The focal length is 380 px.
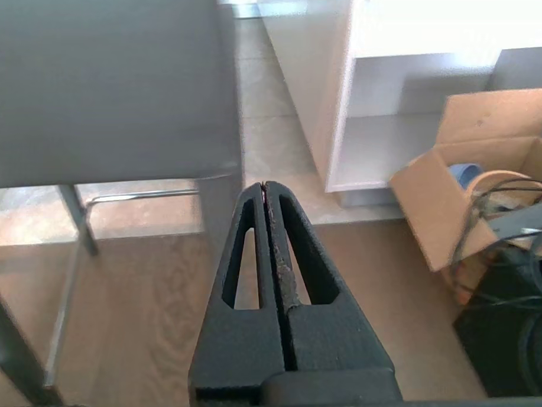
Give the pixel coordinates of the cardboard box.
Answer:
[487, 164]

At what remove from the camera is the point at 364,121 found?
120.8cm

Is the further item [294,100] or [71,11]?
[294,100]

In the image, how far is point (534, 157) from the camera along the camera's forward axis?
93.4 cm

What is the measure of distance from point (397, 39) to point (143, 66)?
66.4 centimetres

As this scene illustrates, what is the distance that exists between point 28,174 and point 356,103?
1045 mm

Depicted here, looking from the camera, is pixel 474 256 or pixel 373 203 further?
pixel 373 203

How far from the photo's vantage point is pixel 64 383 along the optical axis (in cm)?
71.2

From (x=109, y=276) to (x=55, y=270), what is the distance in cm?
14.4

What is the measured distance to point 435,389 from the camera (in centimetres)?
73.5

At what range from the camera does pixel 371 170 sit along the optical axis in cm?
102.8

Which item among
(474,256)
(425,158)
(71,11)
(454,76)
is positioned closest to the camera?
(71,11)

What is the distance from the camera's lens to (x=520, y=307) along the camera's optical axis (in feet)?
1.868

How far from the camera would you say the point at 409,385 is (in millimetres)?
742

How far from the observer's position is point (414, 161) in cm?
92.5

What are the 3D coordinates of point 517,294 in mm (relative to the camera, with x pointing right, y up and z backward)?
(377, -141, -615)

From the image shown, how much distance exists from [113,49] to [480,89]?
1.216 meters

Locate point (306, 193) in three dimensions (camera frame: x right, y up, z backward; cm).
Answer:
(10.2, 3.0, -113.8)
